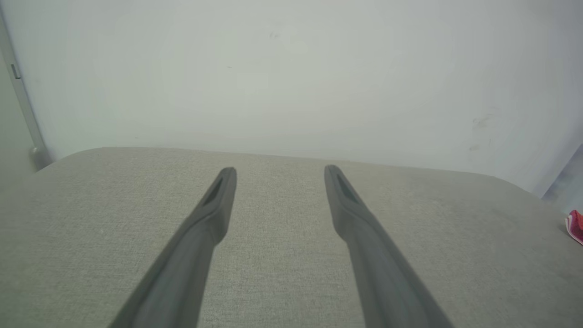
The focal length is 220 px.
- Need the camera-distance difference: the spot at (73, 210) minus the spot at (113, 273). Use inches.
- 2.5 inches
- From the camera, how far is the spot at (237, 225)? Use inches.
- 11.3 inches
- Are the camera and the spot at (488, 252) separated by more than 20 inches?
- no
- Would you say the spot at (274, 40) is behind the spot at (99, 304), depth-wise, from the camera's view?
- yes
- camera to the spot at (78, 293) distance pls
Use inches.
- 7.4 inches
